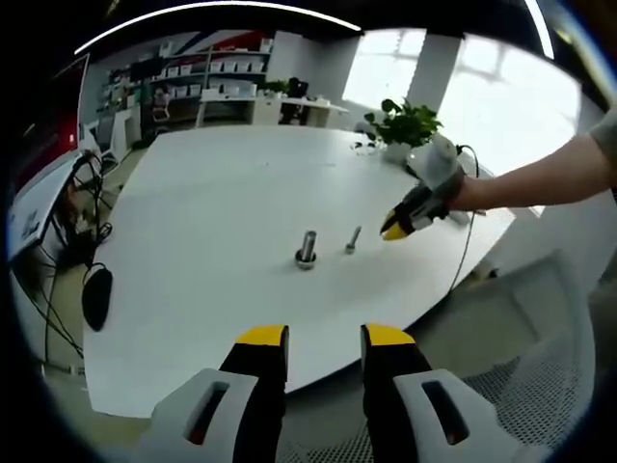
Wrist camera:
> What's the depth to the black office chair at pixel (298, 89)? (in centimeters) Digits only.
306.1
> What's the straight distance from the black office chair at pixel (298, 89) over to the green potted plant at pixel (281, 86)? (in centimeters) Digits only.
63.4
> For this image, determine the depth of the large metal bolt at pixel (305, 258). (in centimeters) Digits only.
33.6
